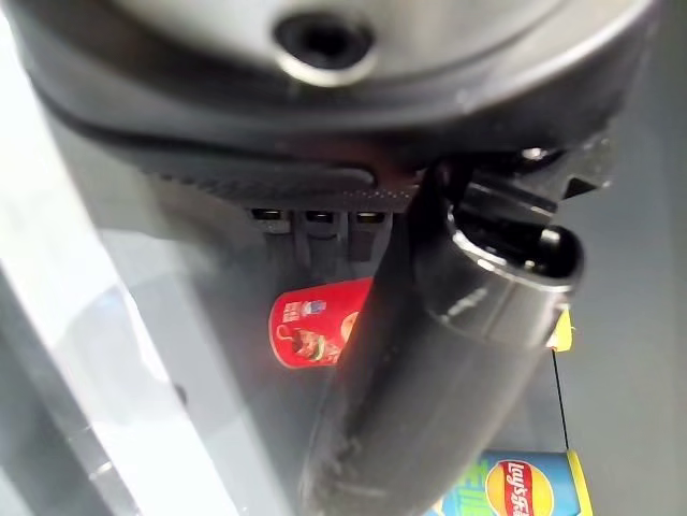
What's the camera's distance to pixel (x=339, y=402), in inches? 3 in
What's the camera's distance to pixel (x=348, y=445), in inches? 3 in
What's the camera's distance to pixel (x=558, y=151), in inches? 2 in
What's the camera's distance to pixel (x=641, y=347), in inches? 12 in
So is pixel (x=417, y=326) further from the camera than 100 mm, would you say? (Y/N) N
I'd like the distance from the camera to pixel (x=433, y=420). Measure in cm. 6 cm
